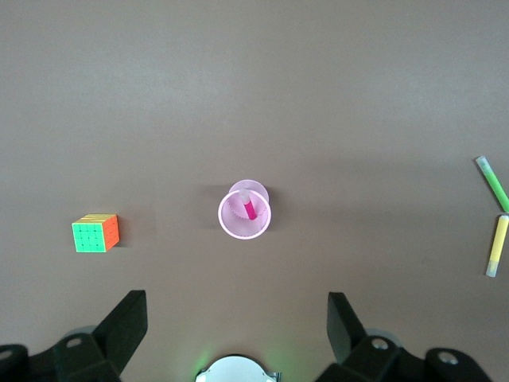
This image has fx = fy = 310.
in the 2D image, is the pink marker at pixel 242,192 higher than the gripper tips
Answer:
Yes.
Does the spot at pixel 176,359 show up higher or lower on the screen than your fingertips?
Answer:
The spot at pixel 176,359 is lower in the image.
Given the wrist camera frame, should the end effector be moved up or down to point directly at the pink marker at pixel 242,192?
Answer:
Up, in the camera frame.
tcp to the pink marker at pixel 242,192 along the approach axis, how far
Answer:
347 mm.
